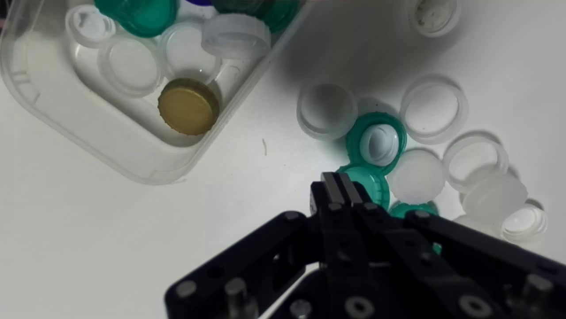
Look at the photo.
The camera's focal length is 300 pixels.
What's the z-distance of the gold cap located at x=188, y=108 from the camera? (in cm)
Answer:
19.7 centimetres
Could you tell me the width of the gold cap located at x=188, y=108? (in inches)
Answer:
1.5 inches
